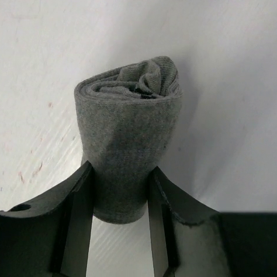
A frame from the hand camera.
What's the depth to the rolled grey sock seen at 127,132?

I'd say 10.6 cm.

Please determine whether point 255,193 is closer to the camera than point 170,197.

Nope.

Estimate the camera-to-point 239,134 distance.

Roughly 15.4 cm.

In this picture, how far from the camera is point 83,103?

It's roughly 10.6 cm from the lens.

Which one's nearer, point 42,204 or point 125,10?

Pretty sure it's point 42,204.

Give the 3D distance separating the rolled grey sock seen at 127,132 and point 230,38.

About 10.2 cm, straight-line.

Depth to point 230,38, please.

I'd say 15.2 cm.

